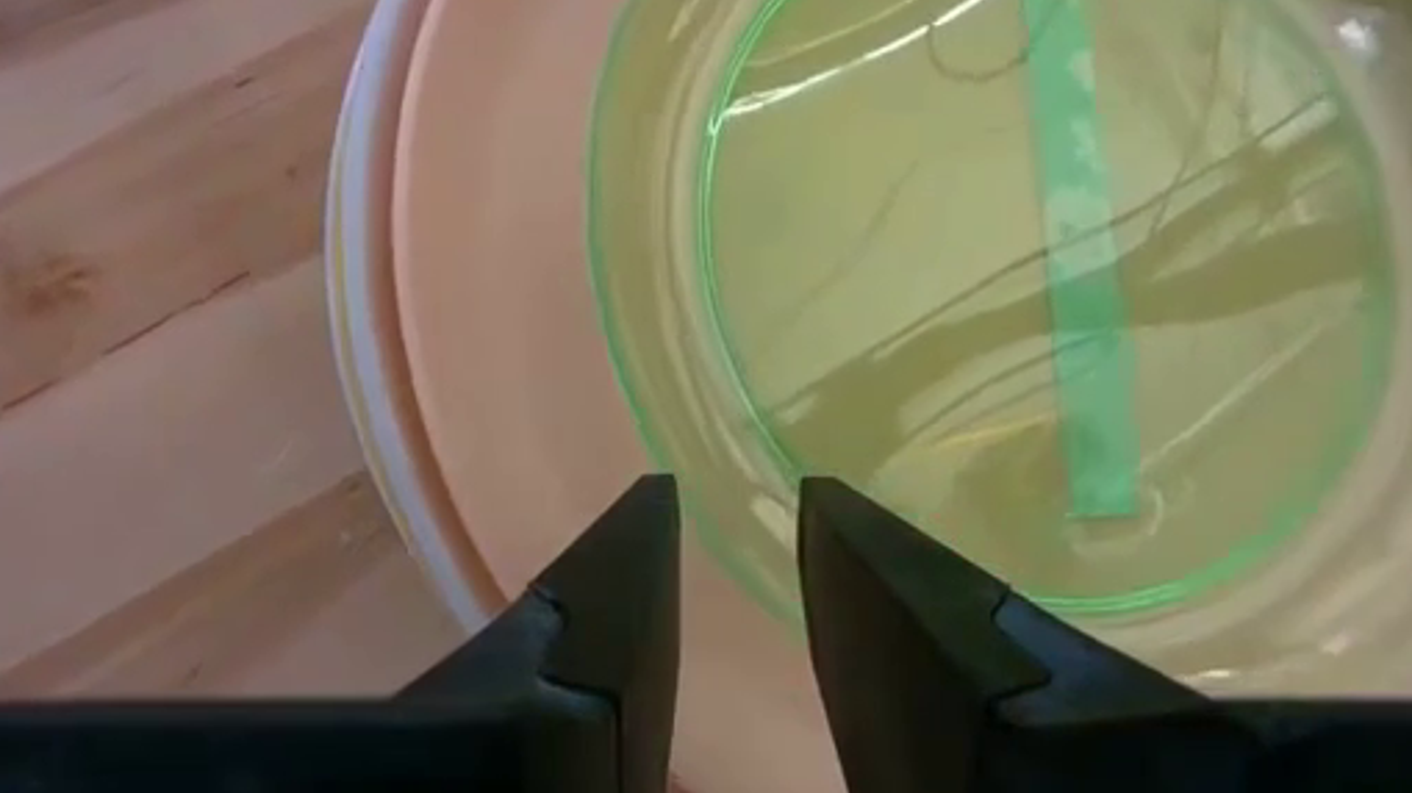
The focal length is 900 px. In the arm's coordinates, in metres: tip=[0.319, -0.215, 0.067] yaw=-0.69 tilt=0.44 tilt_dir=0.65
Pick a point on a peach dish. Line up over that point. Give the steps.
Peach dish: at (492, 209)
Spot straight below the gripper: (704, 493)
Offset right in the image ≈ -0.032 m
Offset up in the image ≈ 0.041 m
Image right, in the arm's axes = (cos(yaw), sin(yaw)) = (cos(-0.69), sin(-0.69)) = (0.771, -0.637)
Image up, in the arm's axes = (-sin(yaw), cos(yaw)) = (0.637, 0.771)
Move = offset right × image right + offset up × image up = -0.032 × (0.771, -0.637) + 0.041 × (0.637, 0.771) = (0.001, 0.052) m
Goal = tip + move = (0.319, -0.215) + (0.001, 0.052) = (0.320, -0.163) m
Distance to move = √(0.001² + 0.052²) = 0.052 m
Lined up before the move (within 0.02 m)? 0.052 ≥ 0.02, so no
